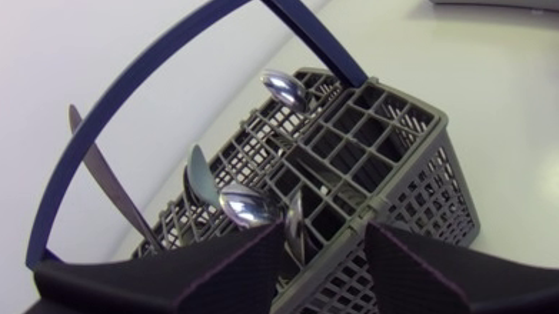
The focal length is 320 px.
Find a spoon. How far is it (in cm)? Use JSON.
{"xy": [289, 90], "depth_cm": 19.8}
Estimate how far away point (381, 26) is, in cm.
47.9
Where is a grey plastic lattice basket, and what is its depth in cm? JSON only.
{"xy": [362, 153], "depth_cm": 15.8}
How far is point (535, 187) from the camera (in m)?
0.204
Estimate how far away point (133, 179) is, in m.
0.553
